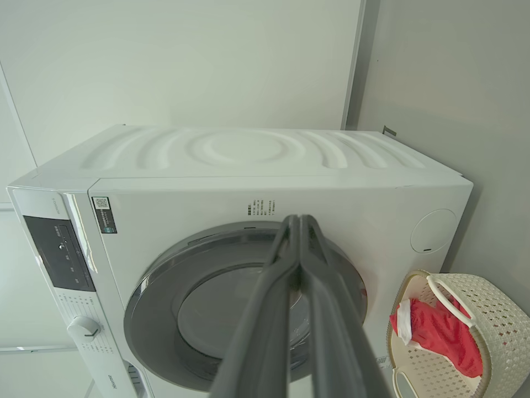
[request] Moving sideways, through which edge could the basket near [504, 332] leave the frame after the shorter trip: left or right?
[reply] right
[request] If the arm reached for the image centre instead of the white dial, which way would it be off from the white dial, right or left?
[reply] right
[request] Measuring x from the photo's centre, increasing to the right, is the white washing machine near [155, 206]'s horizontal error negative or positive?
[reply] negative
